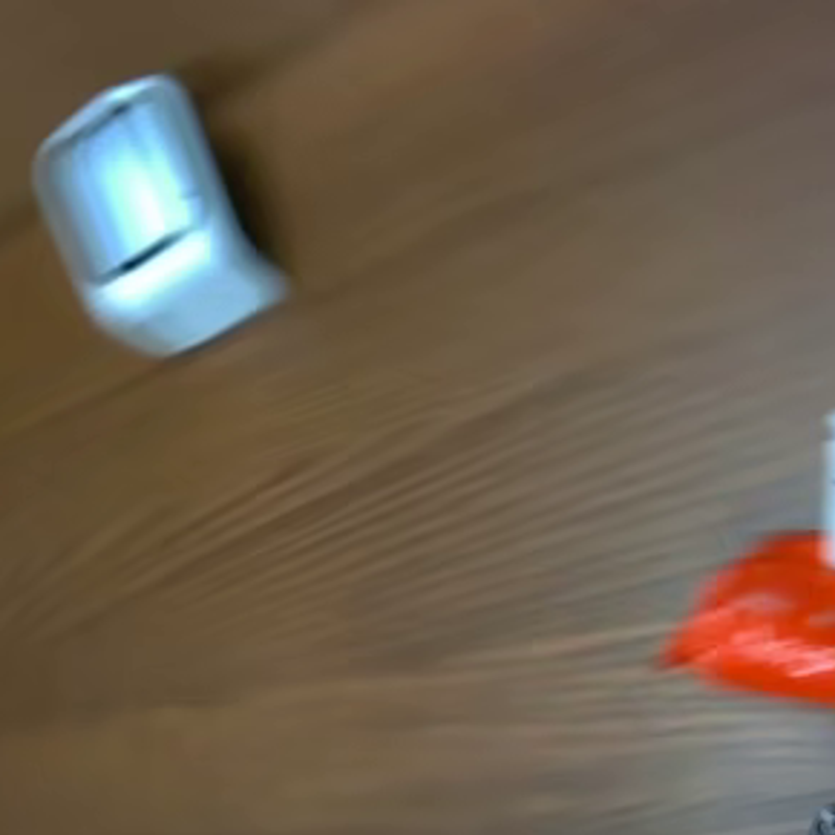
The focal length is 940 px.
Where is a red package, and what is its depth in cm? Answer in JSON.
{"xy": [767, 637], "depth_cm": 31.5}
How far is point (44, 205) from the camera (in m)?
0.68
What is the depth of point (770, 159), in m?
0.39
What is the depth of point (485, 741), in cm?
42.8
